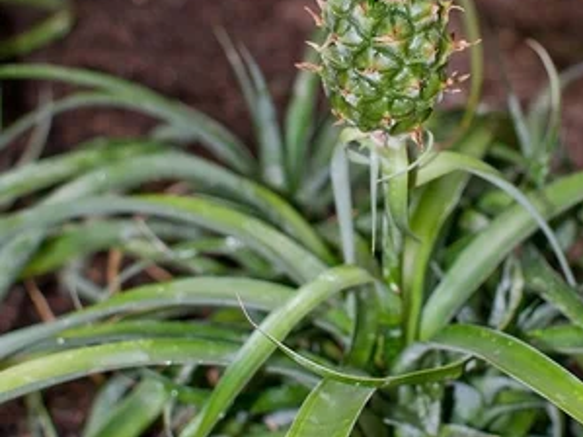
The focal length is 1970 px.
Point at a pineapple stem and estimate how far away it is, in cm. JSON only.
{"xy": [394, 221], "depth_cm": 112.7}
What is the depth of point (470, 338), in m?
1.131
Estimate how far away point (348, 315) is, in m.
1.212
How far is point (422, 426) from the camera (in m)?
1.192
